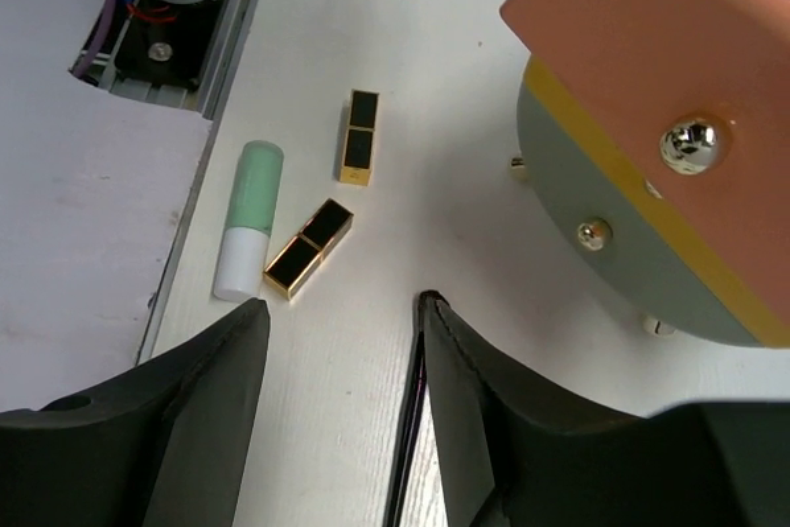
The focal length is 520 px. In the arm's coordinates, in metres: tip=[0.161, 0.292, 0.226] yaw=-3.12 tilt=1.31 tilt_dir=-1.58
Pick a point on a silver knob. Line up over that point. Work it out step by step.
Silver knob: at (691, 144)
Spot straight below the gripper: (318, 409)
Error right in the image ≈ 0.122 m
Error up in the image ≈ 0.066 m
Image right, in the arm's axes = (cos(yaw), sin(yaw)) = (cos(-3.12), sin(-3.12)) = (-1.000, -0.022)
Image up, in the arm's axes = (-sin(yaw), cos(yaw)) = (0.022, -1.000)
Move = error right · image right + error up · image up = 0.122 · (-1.000, -0.022) + 0.066 · (0.022, -1.000) = (-0.121, -0.069) m
New position = tip + move = (0.161, 0.292) + (-0.121, -0.069) = (0.040, 0.223) m
Distance to move = √((-0.121)² + (-0.069)²) = 0.139 m
Lined up to begin with (within 0.02 m)? 0.139 ≥ 0.02, so no
